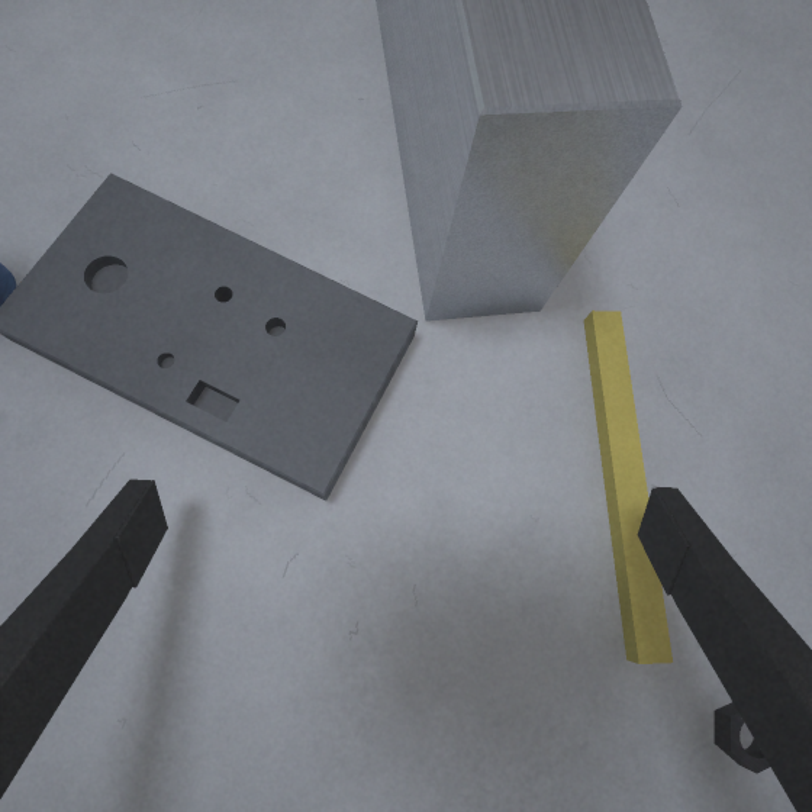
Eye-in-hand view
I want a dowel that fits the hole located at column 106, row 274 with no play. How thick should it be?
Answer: 1 cm
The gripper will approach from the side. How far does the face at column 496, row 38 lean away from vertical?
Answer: 90 deg
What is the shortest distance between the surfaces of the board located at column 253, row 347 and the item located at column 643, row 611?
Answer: 5 cm
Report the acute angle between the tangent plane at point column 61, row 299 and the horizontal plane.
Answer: 0 deg
